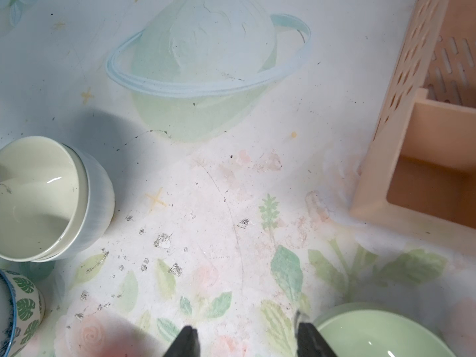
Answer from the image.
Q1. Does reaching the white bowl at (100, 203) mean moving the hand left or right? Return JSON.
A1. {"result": "left"}

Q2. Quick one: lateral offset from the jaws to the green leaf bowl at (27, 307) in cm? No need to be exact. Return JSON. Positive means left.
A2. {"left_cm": 24}

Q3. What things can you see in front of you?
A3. Stacked white bowls, a leaf-patterned bowl, a pale green bowl, a plastic basket and a printed table surface

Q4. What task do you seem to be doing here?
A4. I seem to be handling tableware on a table, perhaps sorting or stacking it.

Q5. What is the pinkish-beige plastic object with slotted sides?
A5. A plastic basket

